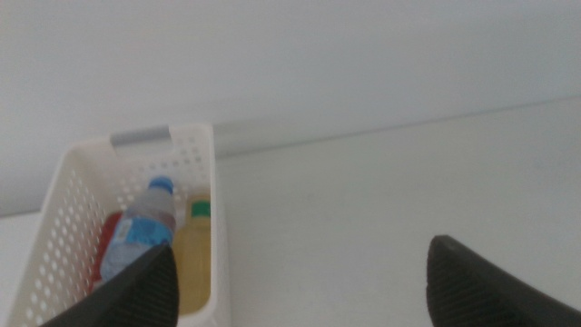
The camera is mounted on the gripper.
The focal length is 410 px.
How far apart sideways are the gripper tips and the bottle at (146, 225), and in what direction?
Roughly 0.16 m left for the bottle at (146, 225).
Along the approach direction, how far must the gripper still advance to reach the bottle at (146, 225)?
Roughly 0.30 m ahead of the tips.
